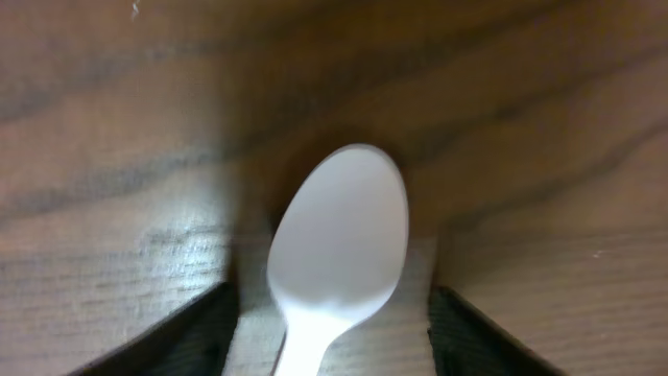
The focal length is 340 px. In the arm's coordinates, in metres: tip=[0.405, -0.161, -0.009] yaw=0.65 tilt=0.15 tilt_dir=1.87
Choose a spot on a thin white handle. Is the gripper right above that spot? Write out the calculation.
Thin white handle: pixel (305, 348)
Spot straight below the gripper: (330, 311)
Error right in the image ≈ -0.007 m
Error up in the image ≈ -0.012 m
Image right, in the arm's axes = (cos(yaw), sin(yaw)) = (cos(0.65), sin(0.65)) = (0.796, 0.605)
Image up, in the arm's axes = (-sin(yaw), cos(yaw)) = (-0.605, 0.796)
Move = error right × image right + error up × image up = -0.007 × (0.796, 0.605) + (-0.012) × (-0.605, 0.796) = (0.002, -0.014) m
Target = tip + move = (0.405, -0.161) + (0.002, -0.014) = (0.407, -0.175) m
Length of the move = √(0.002² + (-0.014)²) = 0.014 m
Lined up (within 0.02 m)? 0.014 < 0.02, so yes
